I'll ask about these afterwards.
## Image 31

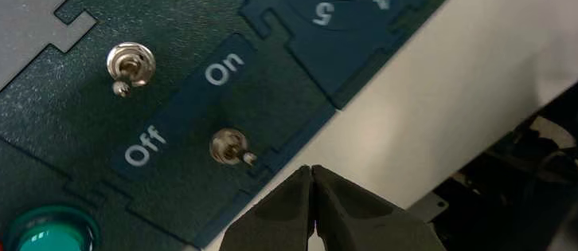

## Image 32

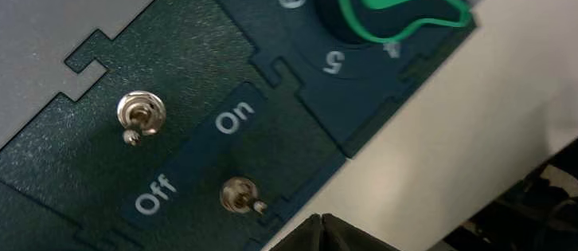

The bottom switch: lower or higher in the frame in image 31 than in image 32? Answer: higher
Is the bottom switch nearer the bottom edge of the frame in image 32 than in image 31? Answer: yes
